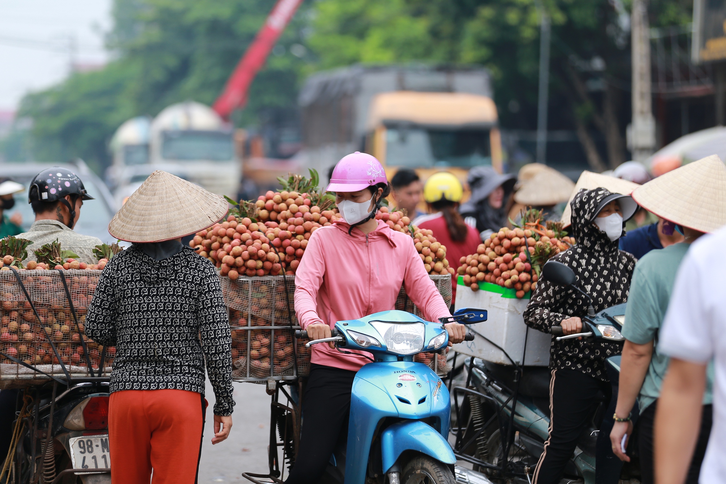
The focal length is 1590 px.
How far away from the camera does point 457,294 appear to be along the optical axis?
31.1 feet

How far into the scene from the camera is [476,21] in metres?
49.2

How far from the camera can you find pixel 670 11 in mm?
46312

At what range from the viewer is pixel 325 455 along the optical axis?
6840 mm

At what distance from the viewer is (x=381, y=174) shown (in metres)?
7.21

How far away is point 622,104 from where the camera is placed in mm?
55219

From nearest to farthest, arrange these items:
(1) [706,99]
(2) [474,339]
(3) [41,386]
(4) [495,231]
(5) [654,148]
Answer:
(3) [41,386]
(2) [474,339]
(4) [495,231]
(5) [654,148]
(1) [706,99]

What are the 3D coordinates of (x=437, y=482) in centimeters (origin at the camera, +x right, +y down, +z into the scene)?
(29, 92, 607)

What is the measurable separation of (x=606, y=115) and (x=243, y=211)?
44960mm

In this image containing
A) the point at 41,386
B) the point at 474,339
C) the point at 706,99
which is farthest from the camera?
the point at 706,99

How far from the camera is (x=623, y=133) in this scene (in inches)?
2238

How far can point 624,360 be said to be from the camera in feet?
19.0

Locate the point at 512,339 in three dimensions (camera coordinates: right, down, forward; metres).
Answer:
(0.80, 0.53, 8.57)

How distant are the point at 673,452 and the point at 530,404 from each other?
15.3 ft

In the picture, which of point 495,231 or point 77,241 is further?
point 495,231

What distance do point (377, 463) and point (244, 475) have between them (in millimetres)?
1305

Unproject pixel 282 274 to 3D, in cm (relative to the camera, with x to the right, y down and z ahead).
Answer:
(-39, 16, 762)

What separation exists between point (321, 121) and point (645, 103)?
16.2 meters

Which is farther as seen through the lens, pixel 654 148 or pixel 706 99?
pixel 706 99

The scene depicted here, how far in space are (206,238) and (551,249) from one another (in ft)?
6.17

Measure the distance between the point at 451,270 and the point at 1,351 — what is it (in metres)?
2.38

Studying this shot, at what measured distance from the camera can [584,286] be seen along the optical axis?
25.1 feet

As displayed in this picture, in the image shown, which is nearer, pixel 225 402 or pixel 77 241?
pixel 225 402
